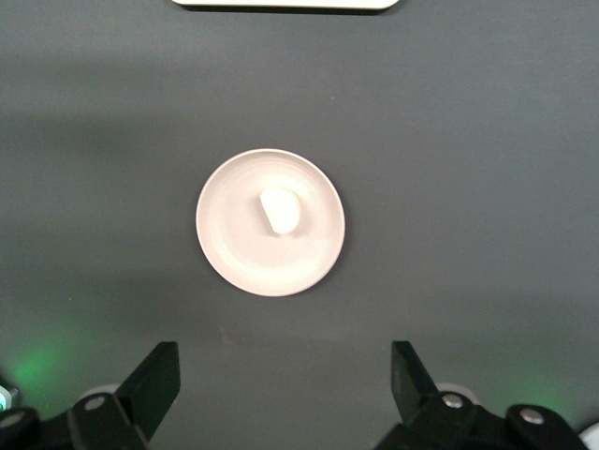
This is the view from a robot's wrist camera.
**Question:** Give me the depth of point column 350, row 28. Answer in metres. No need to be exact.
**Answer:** The estimated depth of point column 350, row 28 from the camera is 0.45 metres.

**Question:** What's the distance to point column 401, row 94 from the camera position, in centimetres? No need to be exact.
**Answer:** Relative to the camera, point column 401, row 94 sits at a depth of 46 centimetres.

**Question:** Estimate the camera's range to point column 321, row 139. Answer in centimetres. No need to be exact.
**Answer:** The depth of point column 321, row 139 is 48 centimetres.

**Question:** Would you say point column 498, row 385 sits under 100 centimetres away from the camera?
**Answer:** yes

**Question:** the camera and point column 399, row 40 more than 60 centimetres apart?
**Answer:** no

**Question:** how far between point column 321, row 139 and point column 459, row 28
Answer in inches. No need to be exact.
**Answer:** As the crow flies, point column 321, row 139 to point column 459, row 28 is 8 inches.

